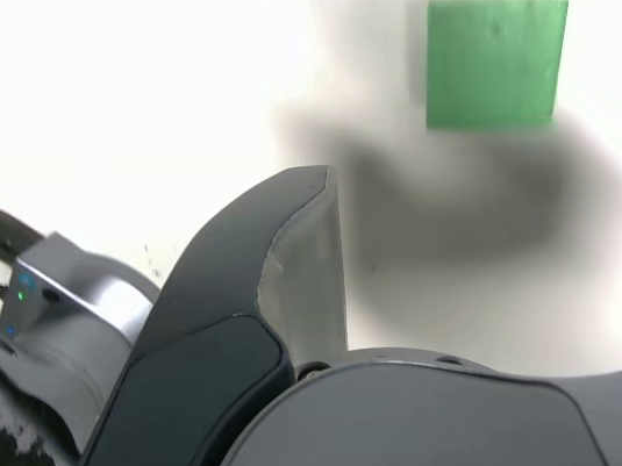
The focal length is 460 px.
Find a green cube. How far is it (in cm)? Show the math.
Position in the image: (493, 45)
Opposite edges: (428, 62), (558, 62)
Size in the image = 558 - 428 = 130 px
Actual size ≈ 4.9 cm
Depth = focal length × actual size / size in the image = 460 × 4.9 / 130 = 17.3 cm
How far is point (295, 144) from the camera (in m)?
0.211
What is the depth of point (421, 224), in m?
0.217
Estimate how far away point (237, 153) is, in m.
0.220
